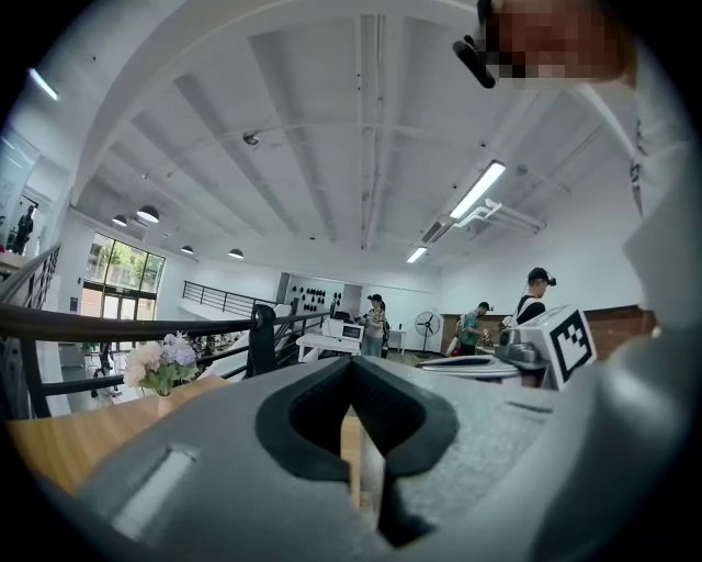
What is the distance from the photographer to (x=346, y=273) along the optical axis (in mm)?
5831

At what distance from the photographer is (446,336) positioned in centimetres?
467.3

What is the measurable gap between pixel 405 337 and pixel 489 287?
3117 millimetres

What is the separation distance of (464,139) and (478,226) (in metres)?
2.077

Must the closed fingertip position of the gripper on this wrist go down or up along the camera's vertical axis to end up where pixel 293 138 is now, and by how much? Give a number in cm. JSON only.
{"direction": "up", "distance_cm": 225.1}

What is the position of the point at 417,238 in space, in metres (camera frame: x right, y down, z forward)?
(1.960, -1.144, 4.595)

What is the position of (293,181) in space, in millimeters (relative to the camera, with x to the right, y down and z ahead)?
(-1303, -2206, 3390)

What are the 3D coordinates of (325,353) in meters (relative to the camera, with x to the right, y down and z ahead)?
(-0.596, 1.813, 3.715)

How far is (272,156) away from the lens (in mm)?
2660

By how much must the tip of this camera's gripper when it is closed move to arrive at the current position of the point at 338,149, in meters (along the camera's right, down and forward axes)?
(-0.206, -2.180, 2.245)

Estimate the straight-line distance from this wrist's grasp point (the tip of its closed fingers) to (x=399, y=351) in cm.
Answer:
584.3

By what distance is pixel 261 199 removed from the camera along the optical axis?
4073 mm

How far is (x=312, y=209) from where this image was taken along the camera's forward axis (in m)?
4.464

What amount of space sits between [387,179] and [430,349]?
5.180 metres

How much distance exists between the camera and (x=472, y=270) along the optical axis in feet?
12.778

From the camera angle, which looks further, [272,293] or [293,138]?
[272,293]

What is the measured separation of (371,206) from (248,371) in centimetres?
346.6

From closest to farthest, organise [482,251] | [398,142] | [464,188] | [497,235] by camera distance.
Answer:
[398,142]
[464,188]
[497,235]
[482,251]

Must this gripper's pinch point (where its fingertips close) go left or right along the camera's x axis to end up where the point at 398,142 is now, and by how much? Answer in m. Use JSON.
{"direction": "right", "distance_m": 0.669}

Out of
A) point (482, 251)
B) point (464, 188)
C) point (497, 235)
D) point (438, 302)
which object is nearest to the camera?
point (464, 188)

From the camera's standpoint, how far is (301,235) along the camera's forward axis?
6.007 meters

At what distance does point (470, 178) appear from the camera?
2.027 meters

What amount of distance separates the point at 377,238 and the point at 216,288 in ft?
21.002

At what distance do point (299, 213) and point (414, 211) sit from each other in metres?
3.295

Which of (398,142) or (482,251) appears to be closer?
(398,142)

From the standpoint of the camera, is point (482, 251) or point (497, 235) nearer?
point (497, 235)

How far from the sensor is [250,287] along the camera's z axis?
5.658 m
